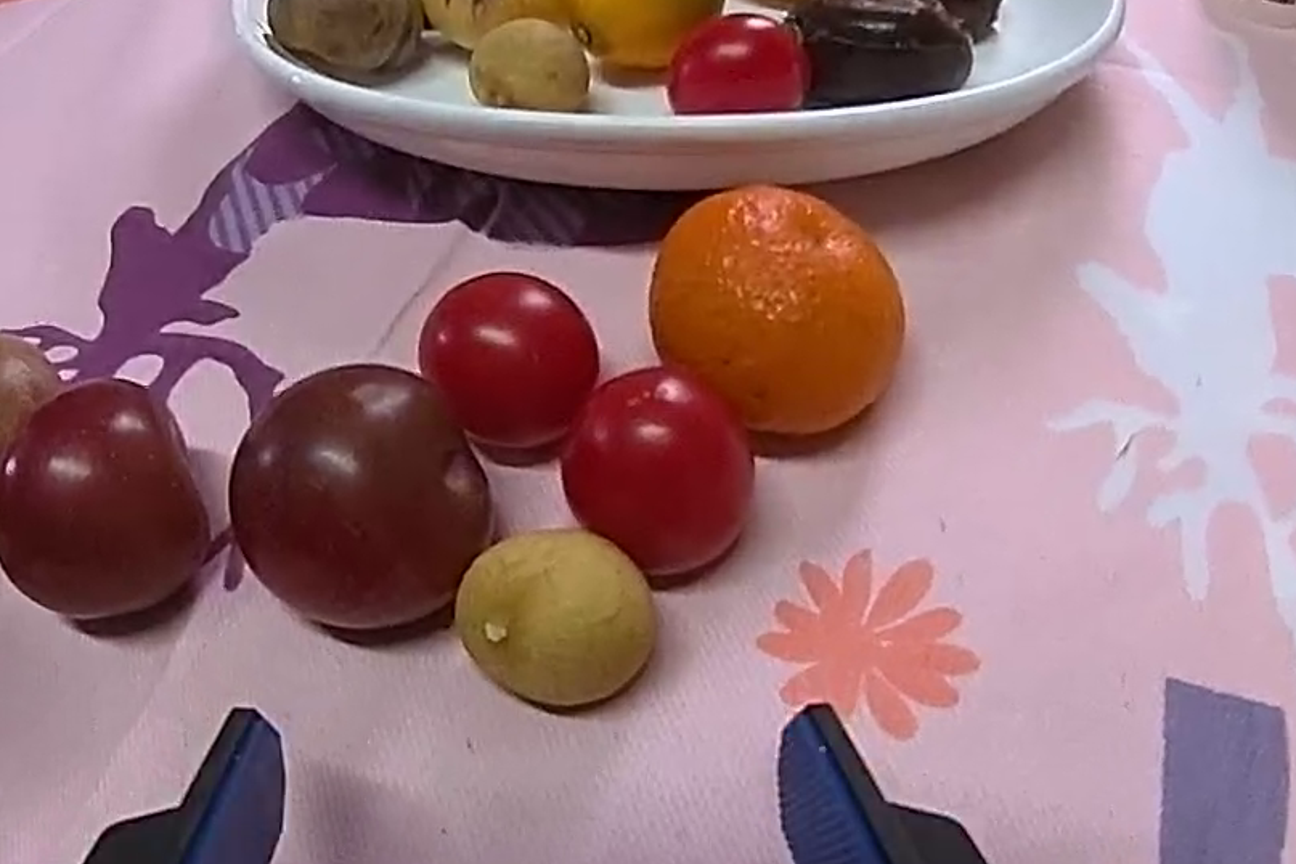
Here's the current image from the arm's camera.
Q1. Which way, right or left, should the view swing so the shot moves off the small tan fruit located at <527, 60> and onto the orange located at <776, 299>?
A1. Right

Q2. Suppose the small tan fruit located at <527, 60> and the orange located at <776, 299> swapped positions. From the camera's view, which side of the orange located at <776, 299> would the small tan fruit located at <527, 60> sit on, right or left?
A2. Right

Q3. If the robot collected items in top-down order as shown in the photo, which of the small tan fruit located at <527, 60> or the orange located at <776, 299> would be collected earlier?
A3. The small tan fruit

